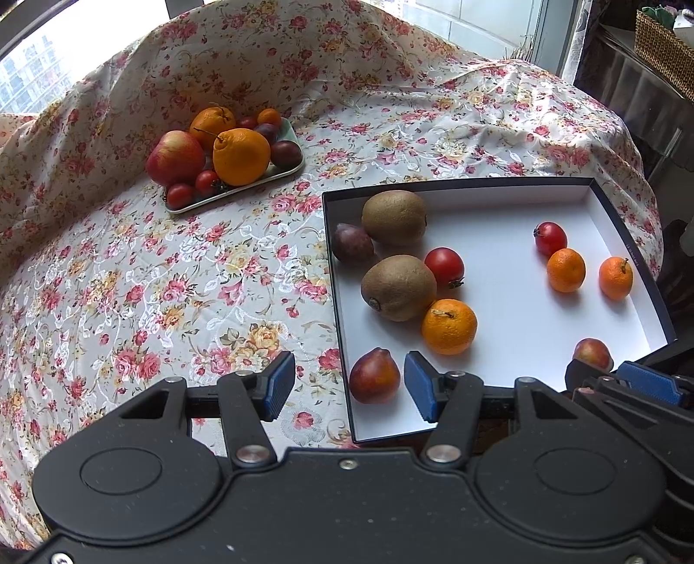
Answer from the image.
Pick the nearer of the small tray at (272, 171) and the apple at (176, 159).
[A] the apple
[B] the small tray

A

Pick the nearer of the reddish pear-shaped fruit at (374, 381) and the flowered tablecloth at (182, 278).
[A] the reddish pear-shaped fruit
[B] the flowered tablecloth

A

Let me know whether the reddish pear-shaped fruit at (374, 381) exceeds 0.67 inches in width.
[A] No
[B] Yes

B

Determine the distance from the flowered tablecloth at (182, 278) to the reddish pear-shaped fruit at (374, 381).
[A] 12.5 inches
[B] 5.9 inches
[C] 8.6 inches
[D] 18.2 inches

C

